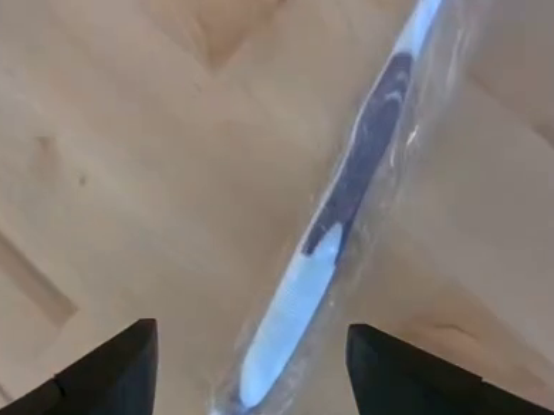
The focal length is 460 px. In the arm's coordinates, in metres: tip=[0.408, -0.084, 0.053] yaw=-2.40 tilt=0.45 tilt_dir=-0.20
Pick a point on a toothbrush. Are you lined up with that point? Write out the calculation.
Toothbrush: at (307, 279)
Going straight down, the gripper lands at: (273, 324)
Offset right in the image ≈ 0.010 m
Offset up in the image ≈ 0.014 m
Image right, in the arm's axes = (cos(yaw), sin(yaw)) = (cos(-2.40), sin(-2.40)) = (-0.737, -0.675)
Image up, in the arm's axes = (-sin(yaw), cos(yaw)) = (0.675, -0.737)
Move = offset right · image right + offset up · image up = 0.010 · (-0.737, -0.675) + 0.014 · (0.675, -0.737) = (0.002, -0.017) m
New position = tip + move = (0.408, -0.084) + (0.002, -0.017) = (0.410, -0.101) m
Distance to move = √(0.002² + (-0.017)²) = 0.017 m
Lined up (within 0.02 m)? 0.017 < 0.02, so yes
